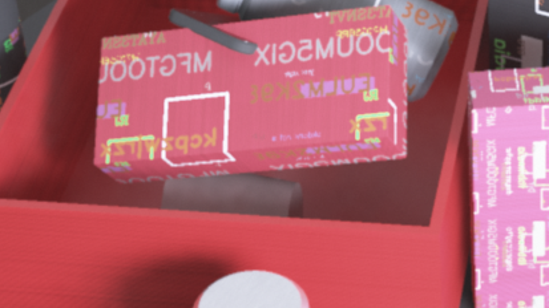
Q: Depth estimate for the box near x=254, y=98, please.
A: 1.20 metres.
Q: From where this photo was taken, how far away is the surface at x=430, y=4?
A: 1.26 metres.
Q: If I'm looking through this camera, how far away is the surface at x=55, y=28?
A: 1.32 metres.
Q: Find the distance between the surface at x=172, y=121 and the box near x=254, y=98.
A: 0.06 metres.
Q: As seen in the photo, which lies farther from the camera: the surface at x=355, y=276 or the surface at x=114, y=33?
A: The surface at x=114, y=33.
